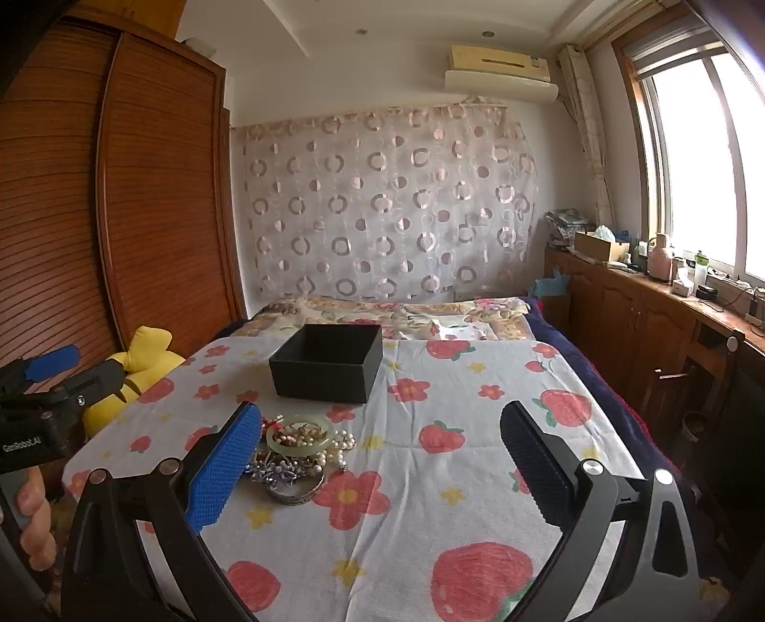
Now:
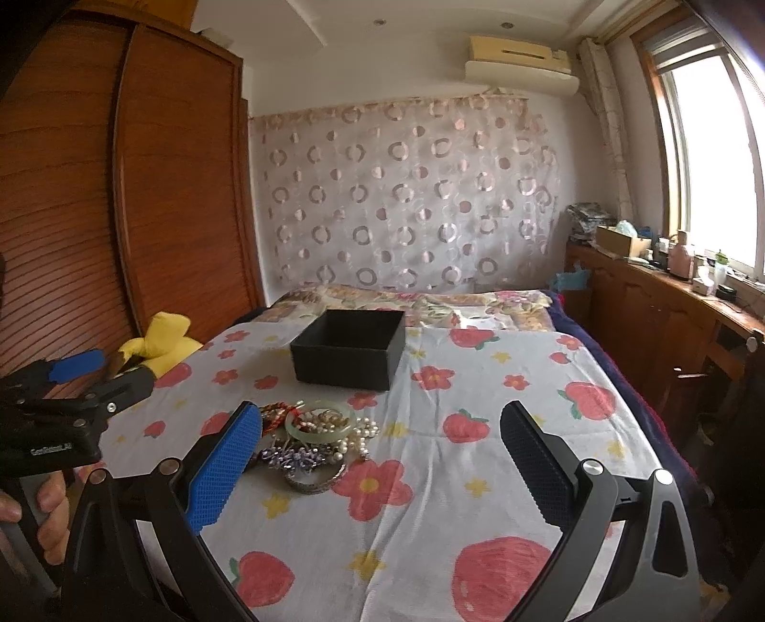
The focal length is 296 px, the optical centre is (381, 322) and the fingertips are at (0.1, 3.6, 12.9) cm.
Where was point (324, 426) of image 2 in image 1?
[304, 439]
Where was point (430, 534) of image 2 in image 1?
[408, 541]
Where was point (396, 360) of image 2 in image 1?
[373, 373]
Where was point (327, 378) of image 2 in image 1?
[306, 392]
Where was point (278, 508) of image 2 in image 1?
[262, 519]
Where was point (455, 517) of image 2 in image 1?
[432, 525]
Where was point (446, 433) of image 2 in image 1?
[422, 444]
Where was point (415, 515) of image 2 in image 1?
[393, 523]
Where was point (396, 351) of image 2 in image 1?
[372, 364]
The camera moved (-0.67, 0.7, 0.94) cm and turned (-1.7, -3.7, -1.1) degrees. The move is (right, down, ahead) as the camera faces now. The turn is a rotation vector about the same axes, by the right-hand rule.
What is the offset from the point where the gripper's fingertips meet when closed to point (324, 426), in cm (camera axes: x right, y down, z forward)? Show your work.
Same point in image 1: (304, 439)
Lens distortion: small
With the camera's turn undone = (304, 439) rotated by (1.7, 3.7, 1.1) degrees = (323, 426)
Parallax in x = 323 - 324 = -1 px, too small to triangulate
Estimated depth ≈ 28.3 cm
Right of the camera ≈ -5.7 cm
Down from the camera ≈ 10.5 cm
From the fingertips = (right, down, depth) - fingertips = (-5.7, 10.5, 28.3) - (0.1, 3.6, 12.9) = (-5.8, 6.9, 15.4) cm
Between the fingers? no
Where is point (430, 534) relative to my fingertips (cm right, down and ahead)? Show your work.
Same point in image 1: (408, 541)
Lens distortion: too large to triangulate
Estimated depth ≈ 17.5 cm
Right of the camera ≈ 3.6 cm
Down from the camera ≈ 15.6 cm
From the fingertips = (right, down, depth) - fingertips = (3.6, 15.6, 17.5) - (0.1, 3.6, 12.9) = (3.5, 12.0, 4.6) cm
Between the fingers? no
